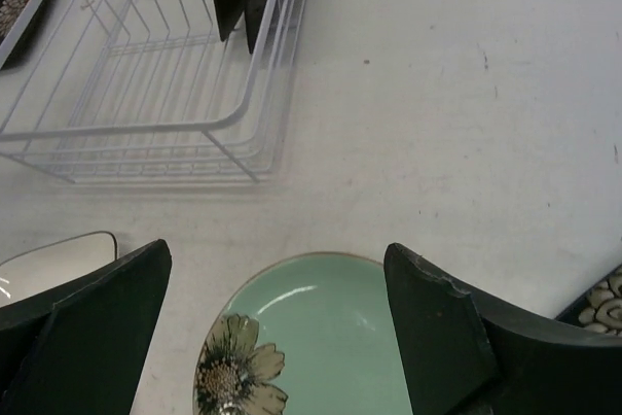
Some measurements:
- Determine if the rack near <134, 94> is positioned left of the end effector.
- yep
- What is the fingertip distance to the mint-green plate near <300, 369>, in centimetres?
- 18.8cm
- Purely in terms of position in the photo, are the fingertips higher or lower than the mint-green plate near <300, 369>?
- higher
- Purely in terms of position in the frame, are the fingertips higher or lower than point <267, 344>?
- higher
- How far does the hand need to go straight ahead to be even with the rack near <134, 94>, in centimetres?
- 33.9cm
